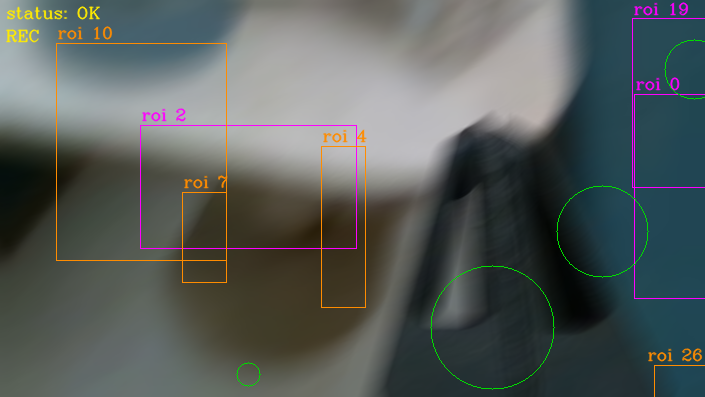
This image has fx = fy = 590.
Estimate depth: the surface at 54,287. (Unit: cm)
approx. 114.5 cm
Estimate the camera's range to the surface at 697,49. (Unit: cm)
approx. 98.9 cm
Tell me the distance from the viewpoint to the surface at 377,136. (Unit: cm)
approx. 34.7 cm
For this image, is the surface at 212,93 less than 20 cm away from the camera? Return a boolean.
false
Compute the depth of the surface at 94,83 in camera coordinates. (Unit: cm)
approx. 36.4 cm
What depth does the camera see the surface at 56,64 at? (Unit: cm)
approx. 37.3 cm
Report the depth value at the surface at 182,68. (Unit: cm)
approx. 37.9 cm
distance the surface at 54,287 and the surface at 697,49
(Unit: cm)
approx. 123.9 cm
